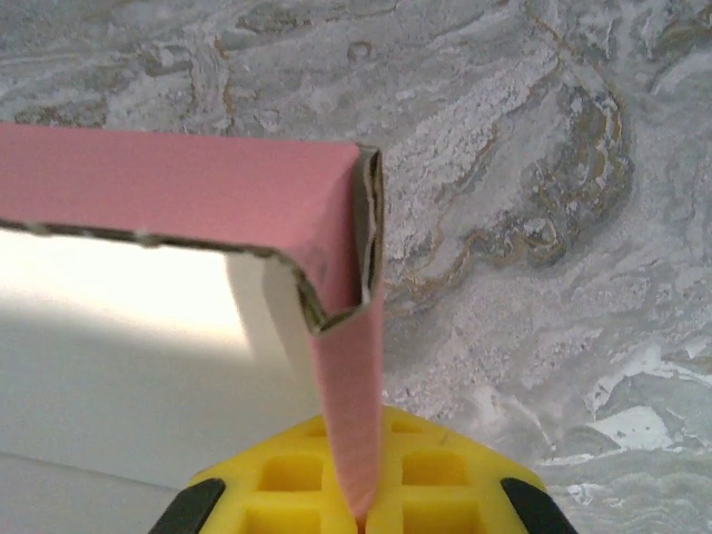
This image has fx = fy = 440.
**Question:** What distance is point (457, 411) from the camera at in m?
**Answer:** About 0.202 meters from the camera.

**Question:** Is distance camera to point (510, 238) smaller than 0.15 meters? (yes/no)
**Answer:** No.

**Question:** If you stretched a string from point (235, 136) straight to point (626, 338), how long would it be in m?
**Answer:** Roughly 0.221 meters.

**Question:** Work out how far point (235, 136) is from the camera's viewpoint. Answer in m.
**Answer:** Roughly 0.226 meters from the viewpoint.

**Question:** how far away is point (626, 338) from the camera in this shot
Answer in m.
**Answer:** 0.208 meters, roughly.

